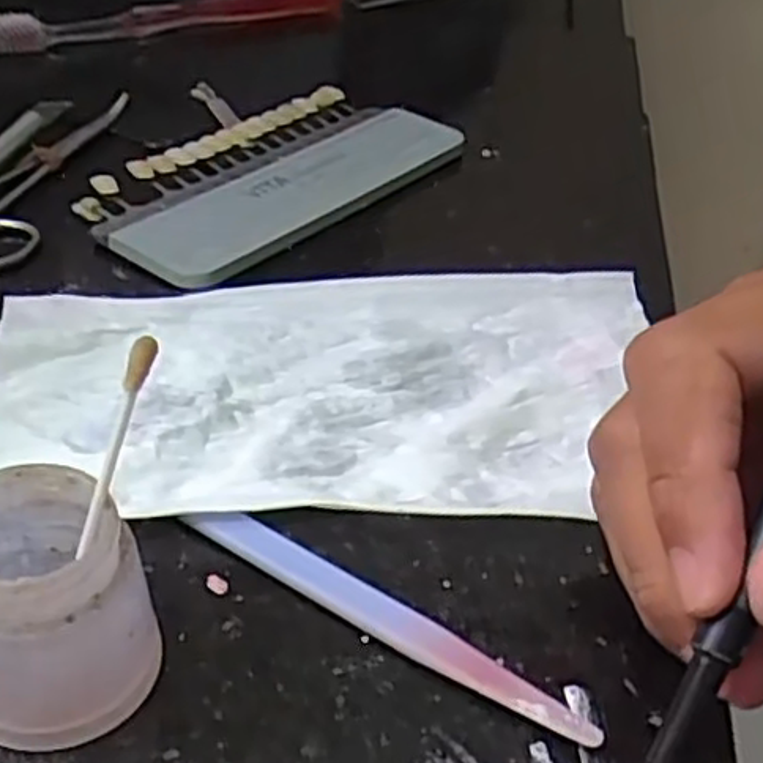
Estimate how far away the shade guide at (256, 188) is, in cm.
35.2
